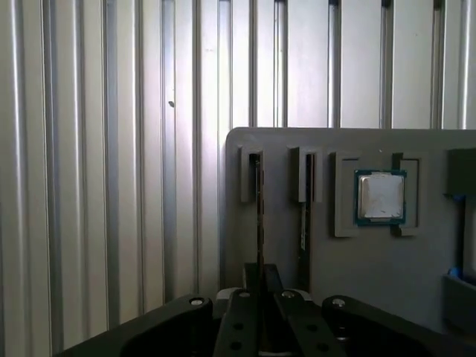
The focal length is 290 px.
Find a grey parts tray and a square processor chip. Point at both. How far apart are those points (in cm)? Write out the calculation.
Grey parts tray: at (390, 267), depth ≈ 21.0 cm
Square processor chip: at (379, 191), depth ≈ 19.5 cm
Difference in the image plane ≈ 5.7 cm
Depth difference = 21.0 - 19.5 = 1.5 cm
Total distance = √(difference in the image plane² + depth difference²) = √(5.7² + 1.5²) = 5.9 cm
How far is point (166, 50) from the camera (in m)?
0.204
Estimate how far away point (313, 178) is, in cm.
18.2
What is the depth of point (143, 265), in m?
0.209
